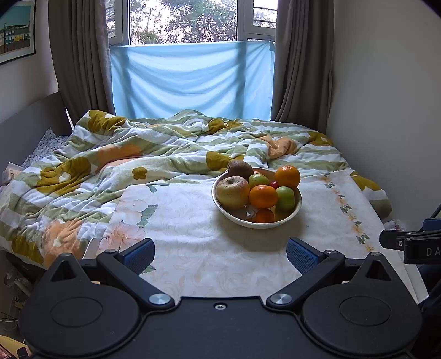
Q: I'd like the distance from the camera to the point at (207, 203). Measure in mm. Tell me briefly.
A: Approximately 454 mm.
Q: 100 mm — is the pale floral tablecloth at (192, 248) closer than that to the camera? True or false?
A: false
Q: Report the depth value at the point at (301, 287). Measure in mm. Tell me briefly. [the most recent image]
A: Looks like 67 mm.
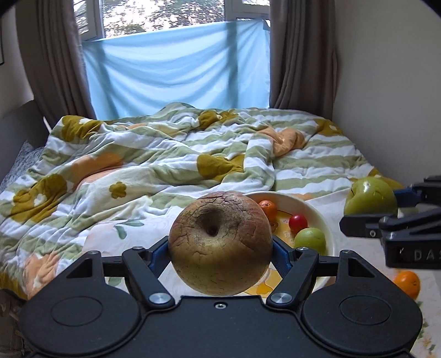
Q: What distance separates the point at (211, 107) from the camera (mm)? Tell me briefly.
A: Maybe 1374 mm.
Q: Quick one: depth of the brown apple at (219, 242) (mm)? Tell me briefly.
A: Somewhere near 94 mm.
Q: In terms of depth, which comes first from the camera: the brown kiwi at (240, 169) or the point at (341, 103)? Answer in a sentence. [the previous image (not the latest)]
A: The brown kiwi at (240, 169) is closer to the camera.
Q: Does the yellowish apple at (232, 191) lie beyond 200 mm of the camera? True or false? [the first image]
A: true
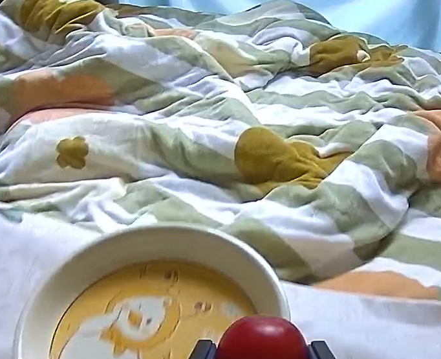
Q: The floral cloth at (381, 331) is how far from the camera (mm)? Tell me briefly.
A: 330 mm, roughly.
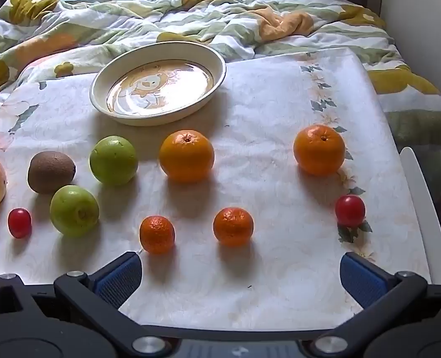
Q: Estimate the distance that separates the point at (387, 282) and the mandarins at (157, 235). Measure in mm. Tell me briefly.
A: 211 mm or so.
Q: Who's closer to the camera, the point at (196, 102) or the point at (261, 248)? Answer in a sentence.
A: The point at (261, 248) is nearer.
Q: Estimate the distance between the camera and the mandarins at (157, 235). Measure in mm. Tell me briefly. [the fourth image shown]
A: 266 mm from the camera.
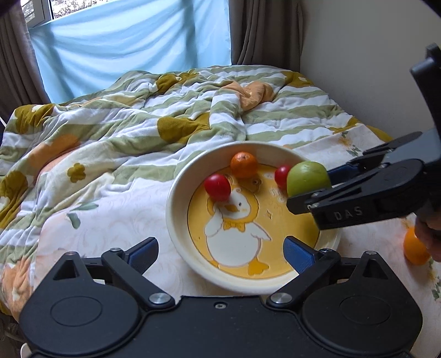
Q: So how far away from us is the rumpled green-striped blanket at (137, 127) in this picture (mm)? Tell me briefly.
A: 605 mm.
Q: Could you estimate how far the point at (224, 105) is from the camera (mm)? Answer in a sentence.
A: That's 633 mm.
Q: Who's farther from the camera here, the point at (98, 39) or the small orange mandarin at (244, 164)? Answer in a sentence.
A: The point at (98, 39) is further away.
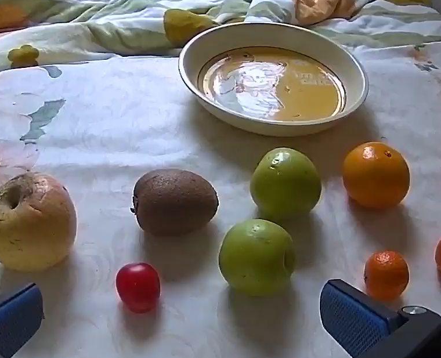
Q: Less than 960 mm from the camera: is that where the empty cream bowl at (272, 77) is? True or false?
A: true
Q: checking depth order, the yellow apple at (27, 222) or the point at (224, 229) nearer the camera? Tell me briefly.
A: The yellow apple at (27, 222), it seems.
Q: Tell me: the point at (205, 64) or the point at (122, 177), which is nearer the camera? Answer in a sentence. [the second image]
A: The point at (122, 177) sits closer.
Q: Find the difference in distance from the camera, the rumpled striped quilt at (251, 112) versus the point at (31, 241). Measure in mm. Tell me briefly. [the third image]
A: Roughly 409 mm farther from the camera.
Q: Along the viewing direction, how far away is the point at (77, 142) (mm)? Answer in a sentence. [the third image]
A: The depth is 823 mm.
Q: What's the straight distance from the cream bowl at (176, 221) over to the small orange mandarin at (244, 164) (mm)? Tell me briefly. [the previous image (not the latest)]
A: Close to 106 mm.
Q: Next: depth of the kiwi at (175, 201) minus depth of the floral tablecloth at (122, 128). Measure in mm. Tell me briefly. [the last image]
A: Looks like -100 mm.
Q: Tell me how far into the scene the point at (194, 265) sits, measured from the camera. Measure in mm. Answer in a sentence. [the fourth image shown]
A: It's 274 mm away.
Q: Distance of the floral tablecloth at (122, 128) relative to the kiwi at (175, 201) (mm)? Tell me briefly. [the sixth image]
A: Estimated: 134 mm.
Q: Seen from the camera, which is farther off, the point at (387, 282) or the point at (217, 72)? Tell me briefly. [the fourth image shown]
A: The point at (217, 72).
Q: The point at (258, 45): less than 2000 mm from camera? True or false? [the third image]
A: true
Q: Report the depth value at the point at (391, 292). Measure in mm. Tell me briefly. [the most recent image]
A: 277 mm.
